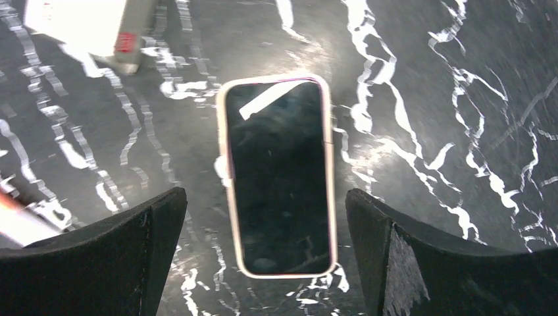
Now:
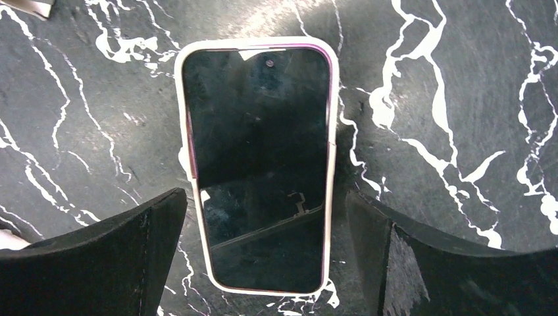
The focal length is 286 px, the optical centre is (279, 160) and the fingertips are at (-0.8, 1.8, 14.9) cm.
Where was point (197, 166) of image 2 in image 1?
[234, 169]
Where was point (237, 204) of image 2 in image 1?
[261, 197]
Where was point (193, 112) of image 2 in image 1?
[231, 128]
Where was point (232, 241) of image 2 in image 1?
[257, 229]
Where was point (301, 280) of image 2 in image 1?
[314, 261]
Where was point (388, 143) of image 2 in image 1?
[369, 144]
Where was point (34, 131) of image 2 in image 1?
[110, 153]
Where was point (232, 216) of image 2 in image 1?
[258, 207]
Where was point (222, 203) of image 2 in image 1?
[250, 197]
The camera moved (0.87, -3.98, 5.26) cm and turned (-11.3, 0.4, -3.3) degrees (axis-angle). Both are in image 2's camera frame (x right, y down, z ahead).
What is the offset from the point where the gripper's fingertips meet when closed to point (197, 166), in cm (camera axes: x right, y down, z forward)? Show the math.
In image 1: (234, 169)
Lens distortion: small
With the camera's turn undone = (234, 169) rotated by (11.3, -0.4, 3.3) degrees = (232, 109)
Disparity in y = 109 − 166 = -57 px
Pixels from centre = 109 − 160 = -51 px
Depth = (focal length × move down − pixels from centre × move ahead) / disparity = (286 × (-3.98) − (-51) × 5.26) / (-57) = (-1138.28 − (-268.26)) / (-57) = -870.02 / (-57) = 15.3 cm
Right of the camera = (x − centre x) × depth / focal length = (197 − 279) × 15.3 / 286 = -4.4 cm
Down from the camera = (y − centre y) × depth / focal length = (166 − 160) × 15.3 / 286 = 0.3 cm
From the fingertips = (right, down, depth) − fingertips = (-4.4, 0.3, 15.3) − (-0.8, 1.8, 14.9) = (-3.6, -1.5, 0.4) cm
Would the fingertips close on that exact spot? maybe
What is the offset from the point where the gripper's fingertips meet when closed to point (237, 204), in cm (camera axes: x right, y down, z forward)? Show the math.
In image 1: (261, 197)
Lens distortion: small
With the camera's turn undone = (261, 197) rotated by (11.3, -0.4, 3.3) degrees = (259, 139)
Disparity in y = 139 − 204 = -65 px
Pixels from centre = 139 − 160 = -21 px
Depth = (focal length × move down − pixels from centre × move ahead) / disparity = (286 × (-3.98) − (-21) × 5.26) / (-65) = (-1138.28 − (-110.46)) / (-65) = -1027.82 / (-65) = 15.8 cm
Right of the camera = (x − centre x) × depth / focal length = (237 − 279) × 15.8 / 286 = -2.3 cm
Down from the camera = (y − centre y) × depth / focal length = (204 − 160) × 15.8 / 286 = 2.4 cm
From the fingertips = (right, down, depth) − fingertips = (-2.3, 2.4, 15.8) − (-0.8, 1.8, 14.9) = (-1.5, 0.6, 0.9) cm
Would the fingertips close on that exact spot? maybe
